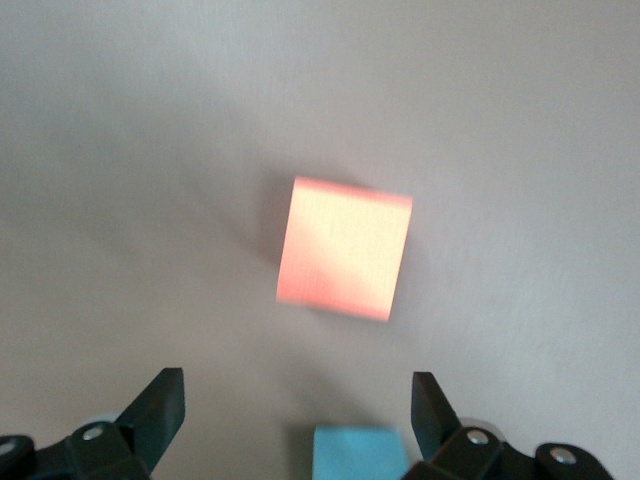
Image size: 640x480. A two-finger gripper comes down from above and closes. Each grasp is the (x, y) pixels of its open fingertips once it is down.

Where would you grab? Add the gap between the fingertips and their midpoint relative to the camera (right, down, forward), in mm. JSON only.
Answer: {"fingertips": [[269, 230], [409, 256]], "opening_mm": 81, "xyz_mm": [10, 0, 220]}

